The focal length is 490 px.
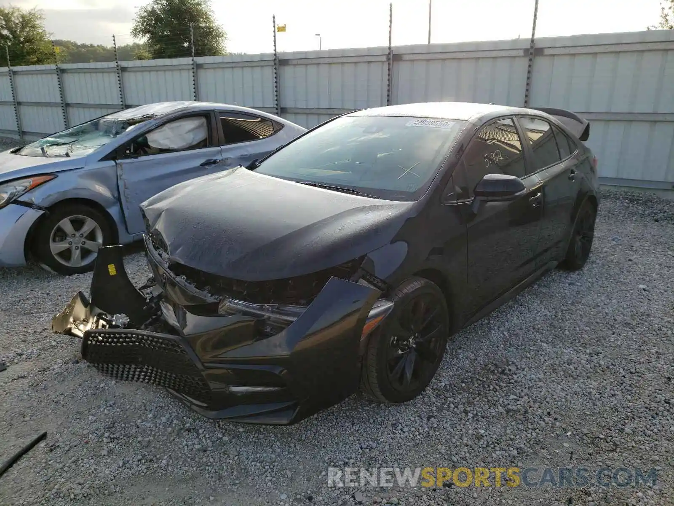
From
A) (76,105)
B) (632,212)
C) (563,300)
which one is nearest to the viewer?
(563,300)

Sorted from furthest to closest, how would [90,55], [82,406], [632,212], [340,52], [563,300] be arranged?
[90,55] > [340,52] > [632,212] > [563,300] > [82,406]

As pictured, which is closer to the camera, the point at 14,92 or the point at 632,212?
the point at 632,212

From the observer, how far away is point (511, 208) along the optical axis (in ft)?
10.6

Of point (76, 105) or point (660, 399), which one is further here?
point (76, 105)

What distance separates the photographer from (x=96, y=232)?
15.5 feet

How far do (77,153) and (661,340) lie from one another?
523 centimetres

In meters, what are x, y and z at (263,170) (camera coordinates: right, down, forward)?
(-0.52, -0.58, 3.46)

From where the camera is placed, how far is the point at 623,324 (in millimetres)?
3721

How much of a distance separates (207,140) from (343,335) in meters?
3.84

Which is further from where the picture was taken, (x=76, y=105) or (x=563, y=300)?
(x=76, y=105)

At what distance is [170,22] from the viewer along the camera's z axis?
39.1 m

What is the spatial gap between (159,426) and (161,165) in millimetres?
3169

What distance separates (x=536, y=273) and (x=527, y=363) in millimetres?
868

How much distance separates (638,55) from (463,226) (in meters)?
6.52

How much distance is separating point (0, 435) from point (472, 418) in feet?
7.91

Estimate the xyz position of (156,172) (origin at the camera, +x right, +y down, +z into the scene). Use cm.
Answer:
(-182, -81, 496)

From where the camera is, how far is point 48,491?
2.11 meters

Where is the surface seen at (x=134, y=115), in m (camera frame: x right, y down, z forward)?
(-2.18, -1.48, 5.30)

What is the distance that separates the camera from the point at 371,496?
83.4 inches

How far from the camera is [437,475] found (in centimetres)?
224

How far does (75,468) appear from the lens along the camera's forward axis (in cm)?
224

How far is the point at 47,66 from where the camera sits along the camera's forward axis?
15.4 meters
